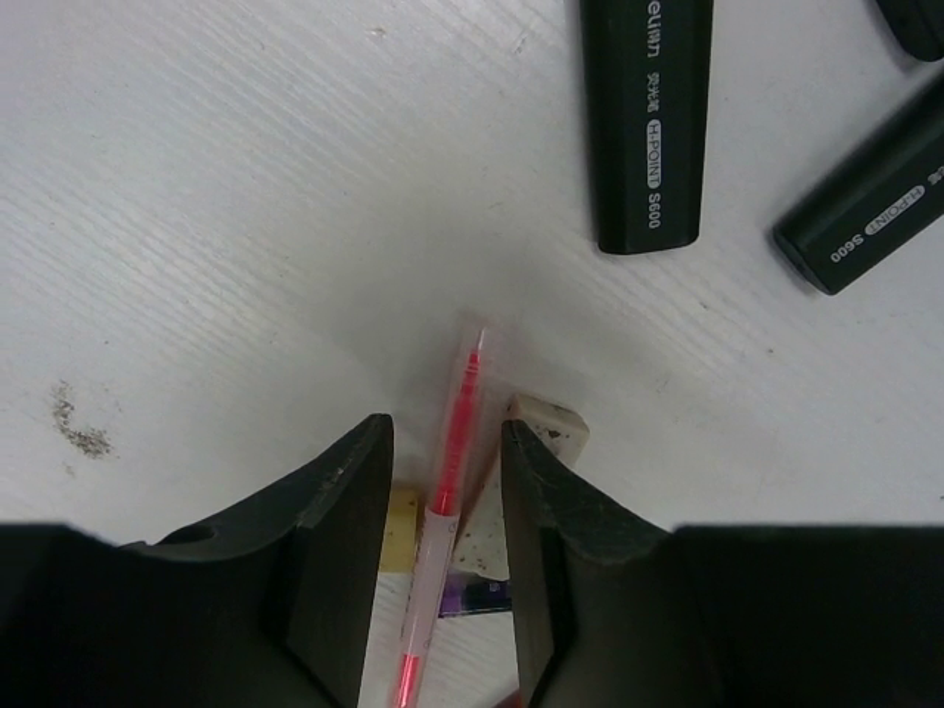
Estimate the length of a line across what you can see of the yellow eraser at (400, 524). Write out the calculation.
Physical size ≈ 2.4 cm
Edges: (395, 571), (406, 486)
Size in the image = sqrt((406 - 395)^2 + (571 - 486)^2) = 86 px
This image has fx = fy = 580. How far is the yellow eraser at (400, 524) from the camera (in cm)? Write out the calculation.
Distance = focal length * physical size / size in the image = 580 * 2.4 / 86 = 16.2 cm
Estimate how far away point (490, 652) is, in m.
0.19
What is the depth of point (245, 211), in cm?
13.5
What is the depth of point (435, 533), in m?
0.16
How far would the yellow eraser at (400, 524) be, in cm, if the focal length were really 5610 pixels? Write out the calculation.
Distance = focal length * physical size / size in the image = 5610 * 2.4 / 86 = 156.6 cm
